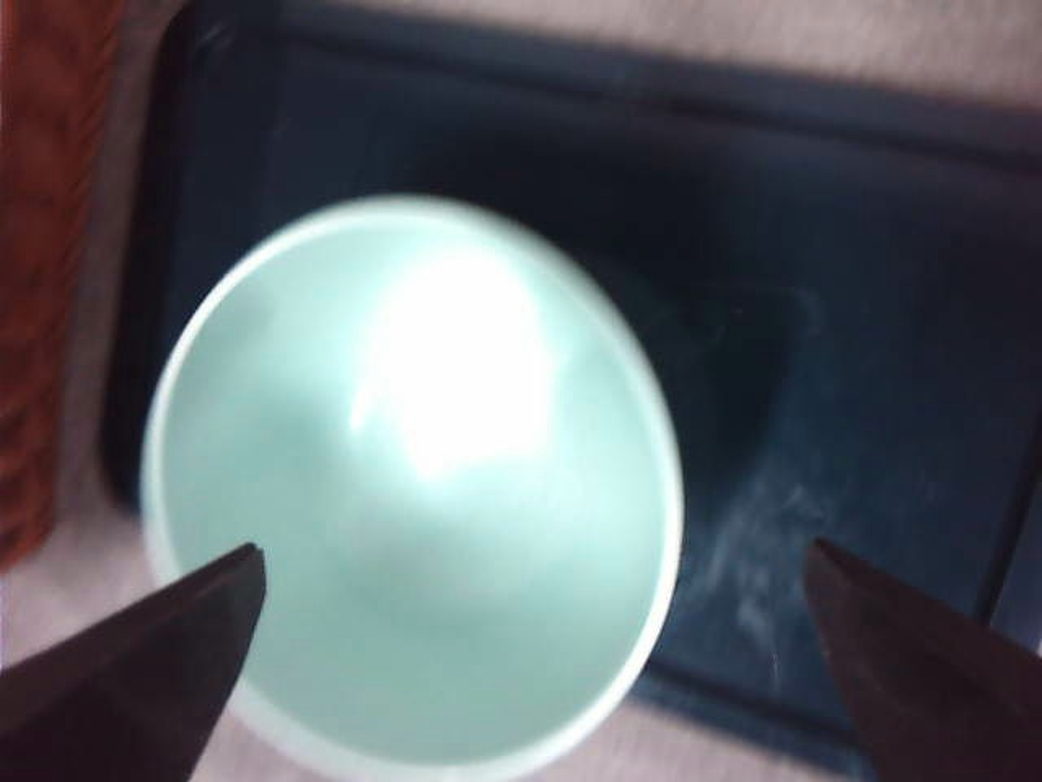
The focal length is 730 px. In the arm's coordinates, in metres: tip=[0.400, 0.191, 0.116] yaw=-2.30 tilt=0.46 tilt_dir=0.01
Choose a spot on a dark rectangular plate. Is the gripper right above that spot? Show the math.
Dark rectangular plate: at (847, 328)
Where the gripper would land: (616, 501)
Error right in the image ≈ 0.053 m
Error up in the image ≈ 0.043 m
Image right, in the arm's axes = (cos(yaw), sin(yaw)) = (cos(-2.30), sin(-2.30)) = (-0.666, -0.746)
Image up, in the arm's axes = (-sin(yaw), cos(yaw)) = (0.746, -0.666)
Move = error right × image right + error up × image up = 0.053 × (-0.666, -0.746) + 0.043 × (0.746, -0.666) = (-0.003, -0.068) m
New position = tip + move = (0.400, 0.191) + (-0.003, -0.068) = (0.397, 0.123) m
Distance to move = √((-0.003)² + (-0.068)²) = 0.068 m
Lined up (within 0.02 m)? 0.068 ≥ 0.02, so no
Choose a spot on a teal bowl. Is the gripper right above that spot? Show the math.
Teal bowl: at (409, 487)
Where the gripper would land: (616, 501)
Error right in the image ≈ -0.063 m
Error up in the image ≈ -0.003 m
Image right, in the arm's axes = (cos(yaw), sin(yaw)) = (cos(-2.30), sin(-2.30)) = (-0.666, -0.746)
Image up, in the arm's axes = (-sin(yaw), cos(yaw)) = (0.746, -0.666)
Move = error right × image right + error up × image up = -0.063 × (-0.666, -0.746) + (-0.003) × (0.746, -0.666) = (0.040, 0.049) m
New position = tip + move = (0.400, 0.191) + (0.040, 0.049) = (0.440, 0.240) m
Distance to move = √(0.040² + 0.049²) = 0.063 m
Lined up (within 0.02 m)? 0.063 ≥ 0.02, so no
